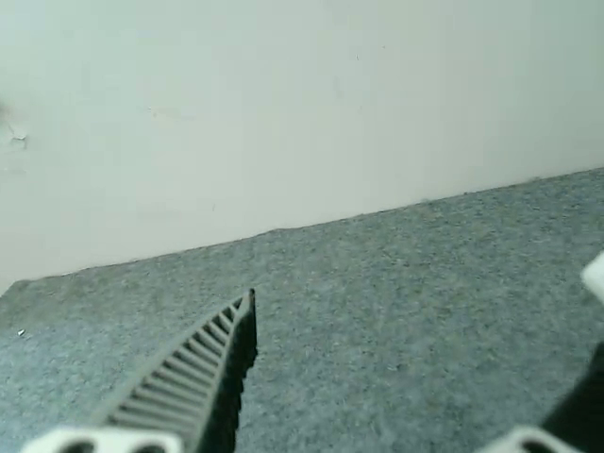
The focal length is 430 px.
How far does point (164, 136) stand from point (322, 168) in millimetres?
179

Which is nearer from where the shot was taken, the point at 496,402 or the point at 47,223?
the point at 496,402

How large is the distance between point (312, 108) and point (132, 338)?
0.992ft

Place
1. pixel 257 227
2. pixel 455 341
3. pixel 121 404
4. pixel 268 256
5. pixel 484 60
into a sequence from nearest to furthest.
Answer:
pixel 121 404 < pixel 455 341 < pixel 484 60 < pixel 268 256 < pixel 257 227

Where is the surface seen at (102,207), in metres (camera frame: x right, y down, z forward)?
(-0.241, -0.025, 0.520)

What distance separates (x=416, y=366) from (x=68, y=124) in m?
0.430

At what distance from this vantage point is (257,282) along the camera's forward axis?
0.458 metres

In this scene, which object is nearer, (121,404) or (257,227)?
(121,404)

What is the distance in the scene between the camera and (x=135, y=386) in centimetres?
8.5

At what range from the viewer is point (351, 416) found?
307 millimetres

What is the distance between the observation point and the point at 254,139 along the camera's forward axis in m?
0.470

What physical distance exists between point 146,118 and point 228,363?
0.424 meters

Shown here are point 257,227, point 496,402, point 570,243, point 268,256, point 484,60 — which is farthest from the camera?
point 257,227

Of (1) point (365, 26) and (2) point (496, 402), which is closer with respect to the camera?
(2) point (496, 402)

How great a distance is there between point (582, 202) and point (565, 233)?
2.22 inches

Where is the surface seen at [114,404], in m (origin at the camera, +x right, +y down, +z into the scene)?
(-0.035, 0.033, 0.081)

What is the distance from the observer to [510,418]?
27.8cm

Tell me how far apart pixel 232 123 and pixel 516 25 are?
295mm

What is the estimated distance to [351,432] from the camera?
0.297 metres

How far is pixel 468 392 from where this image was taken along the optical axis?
0.985 ft

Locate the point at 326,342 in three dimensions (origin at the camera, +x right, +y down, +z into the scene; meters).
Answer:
(0.022, 0.099, 0.368)

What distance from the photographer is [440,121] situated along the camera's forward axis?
1.492ft

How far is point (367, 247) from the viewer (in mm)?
461
